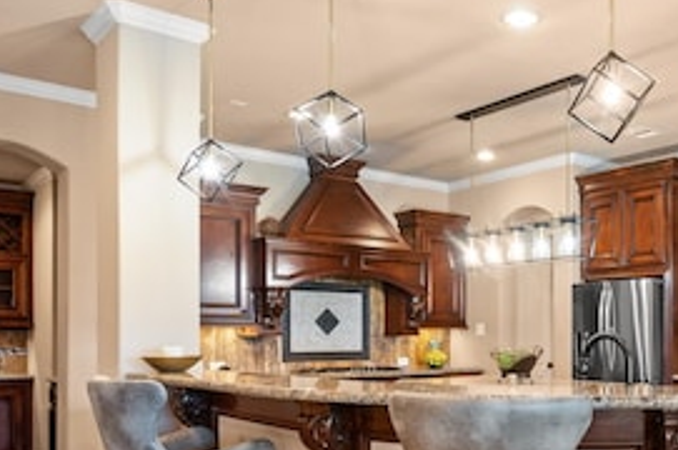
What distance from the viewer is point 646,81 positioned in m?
2.65

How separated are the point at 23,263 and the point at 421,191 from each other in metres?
3.78

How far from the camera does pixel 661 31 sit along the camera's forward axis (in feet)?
13.5

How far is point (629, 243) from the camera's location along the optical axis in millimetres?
6158

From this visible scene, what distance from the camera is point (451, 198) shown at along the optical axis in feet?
27.8

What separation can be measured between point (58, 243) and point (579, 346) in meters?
4.01

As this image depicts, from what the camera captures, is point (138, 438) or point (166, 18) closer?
point (138, 438)

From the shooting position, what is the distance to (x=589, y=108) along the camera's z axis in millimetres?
2823

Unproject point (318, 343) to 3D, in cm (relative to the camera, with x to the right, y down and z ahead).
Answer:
(-15, 110, 731)

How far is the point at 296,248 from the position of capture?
264 inches

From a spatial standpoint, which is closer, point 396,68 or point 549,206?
point 396,68

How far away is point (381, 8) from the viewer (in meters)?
4.16

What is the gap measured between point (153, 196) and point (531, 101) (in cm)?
268

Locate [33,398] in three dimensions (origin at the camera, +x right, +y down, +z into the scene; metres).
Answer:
(-2.63, 1.58, 7.60)

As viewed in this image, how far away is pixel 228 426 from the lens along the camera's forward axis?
3.58 metres

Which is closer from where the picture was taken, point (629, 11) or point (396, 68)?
point (629, 11)

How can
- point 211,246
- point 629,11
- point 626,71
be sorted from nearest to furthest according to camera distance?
point 626,71 → point 629,11 → point 211,246

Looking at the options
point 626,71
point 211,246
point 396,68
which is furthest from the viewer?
point 211,246

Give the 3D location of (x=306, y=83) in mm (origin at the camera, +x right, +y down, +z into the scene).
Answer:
(-170, -916, 5488)

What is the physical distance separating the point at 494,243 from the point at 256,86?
6.27 ft

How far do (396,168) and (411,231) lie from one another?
641 millimetres

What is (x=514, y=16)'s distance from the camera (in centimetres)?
409

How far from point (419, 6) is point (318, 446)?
233 cm
